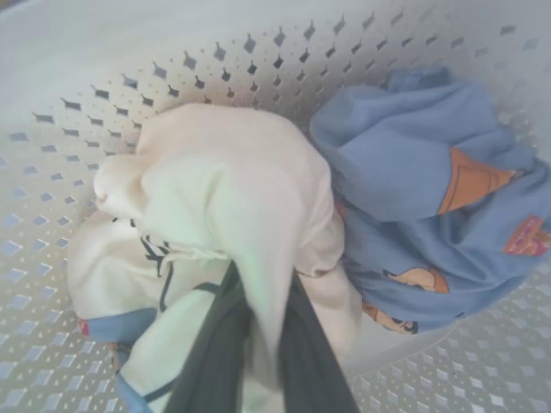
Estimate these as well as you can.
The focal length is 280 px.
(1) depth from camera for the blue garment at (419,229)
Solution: Depth: 13.2 cm.
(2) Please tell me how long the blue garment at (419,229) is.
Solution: around 13.4 cm
